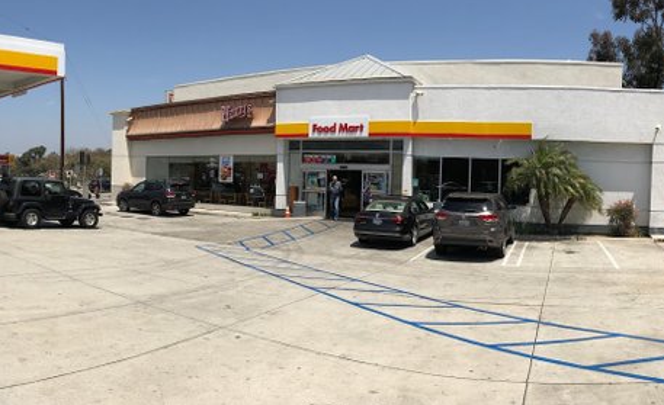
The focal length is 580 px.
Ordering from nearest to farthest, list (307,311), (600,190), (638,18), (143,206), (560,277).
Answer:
(307,311), (560,277), (600,190), (143,206), (638,18)

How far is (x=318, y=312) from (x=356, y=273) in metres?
4.22

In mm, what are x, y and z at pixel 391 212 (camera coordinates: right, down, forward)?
(1790, 305, 17401)

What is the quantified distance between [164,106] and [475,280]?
84.7 feet

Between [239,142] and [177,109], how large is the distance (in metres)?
5.77

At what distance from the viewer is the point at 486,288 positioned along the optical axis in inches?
460

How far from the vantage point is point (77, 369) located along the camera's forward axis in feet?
19.7

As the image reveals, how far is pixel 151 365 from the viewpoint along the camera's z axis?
6.21m

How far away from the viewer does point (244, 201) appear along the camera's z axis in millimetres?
29633

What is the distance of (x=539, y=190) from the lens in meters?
19.7

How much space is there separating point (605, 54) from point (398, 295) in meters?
39.6

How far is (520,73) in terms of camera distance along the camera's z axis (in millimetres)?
24453

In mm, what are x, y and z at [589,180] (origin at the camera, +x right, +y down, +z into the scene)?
(9078, -769, 20227)

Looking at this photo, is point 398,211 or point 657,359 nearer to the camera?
point 657,359

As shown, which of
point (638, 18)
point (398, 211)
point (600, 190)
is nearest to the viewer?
point (398, 211)

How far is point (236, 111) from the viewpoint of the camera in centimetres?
2880

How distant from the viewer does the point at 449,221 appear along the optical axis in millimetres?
15553

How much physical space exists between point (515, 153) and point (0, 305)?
18.3m

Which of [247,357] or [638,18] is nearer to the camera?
[247,357]

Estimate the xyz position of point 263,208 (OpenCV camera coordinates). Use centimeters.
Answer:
(-333, 28, 2863)

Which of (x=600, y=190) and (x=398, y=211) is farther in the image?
(x=600, y=190)

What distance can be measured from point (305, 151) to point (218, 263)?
42.7ft

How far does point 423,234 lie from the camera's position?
63.6 ft
